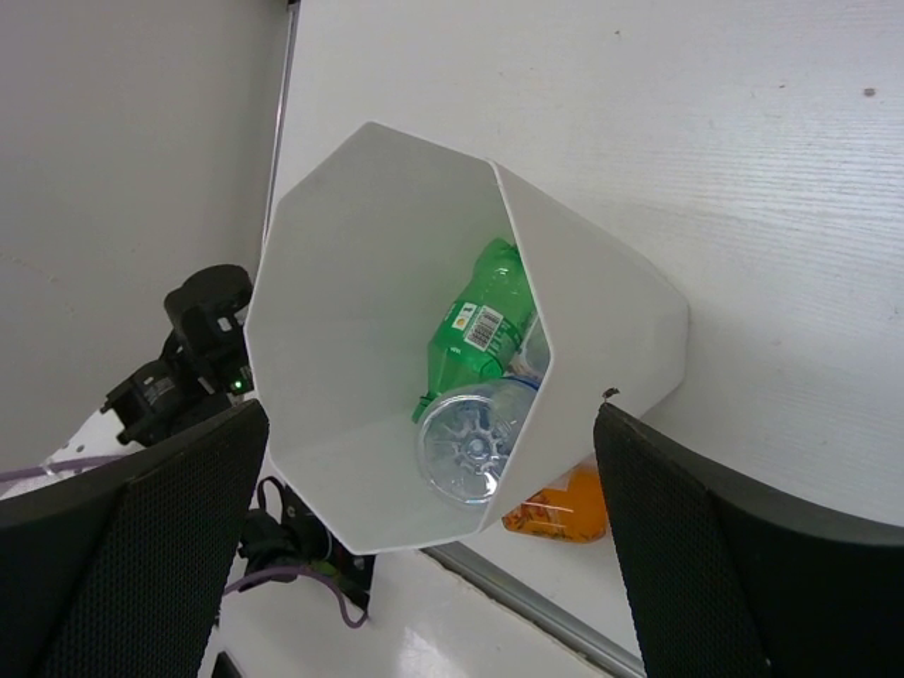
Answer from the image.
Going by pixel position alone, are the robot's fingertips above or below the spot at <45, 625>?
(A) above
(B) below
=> (A)
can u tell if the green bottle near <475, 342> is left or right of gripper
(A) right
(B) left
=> (A)
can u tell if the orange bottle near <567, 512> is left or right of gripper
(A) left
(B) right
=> (B)
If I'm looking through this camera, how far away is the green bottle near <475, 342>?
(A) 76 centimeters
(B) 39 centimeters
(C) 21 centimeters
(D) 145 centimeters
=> (B)
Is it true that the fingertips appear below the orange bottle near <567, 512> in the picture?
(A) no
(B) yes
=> (A)
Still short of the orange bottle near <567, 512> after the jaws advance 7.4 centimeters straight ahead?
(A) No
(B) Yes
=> (B)
